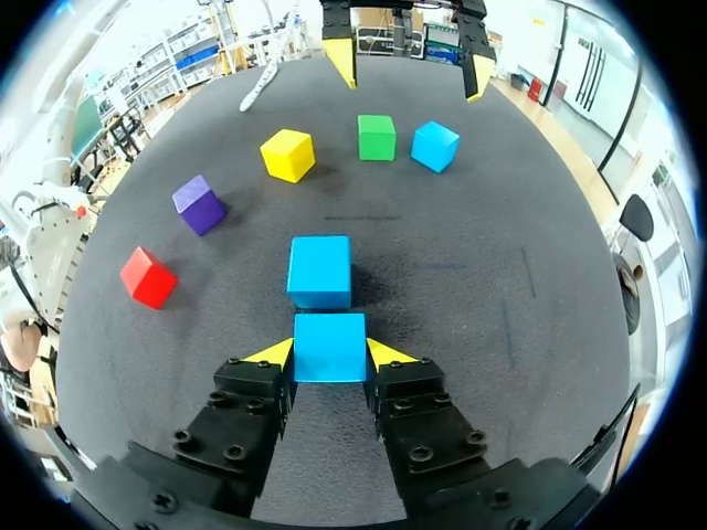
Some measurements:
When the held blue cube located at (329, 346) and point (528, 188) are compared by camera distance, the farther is point (528, 188).
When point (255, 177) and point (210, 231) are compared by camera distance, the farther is point (255, 177).
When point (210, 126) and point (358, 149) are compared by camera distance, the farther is point (210, 126).
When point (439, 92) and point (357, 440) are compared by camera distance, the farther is point (439, 92).
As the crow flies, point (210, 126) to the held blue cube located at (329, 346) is 12.9 inches.
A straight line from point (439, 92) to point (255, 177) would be 12.0 inches long.
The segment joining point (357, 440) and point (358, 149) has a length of 8.7 inches.
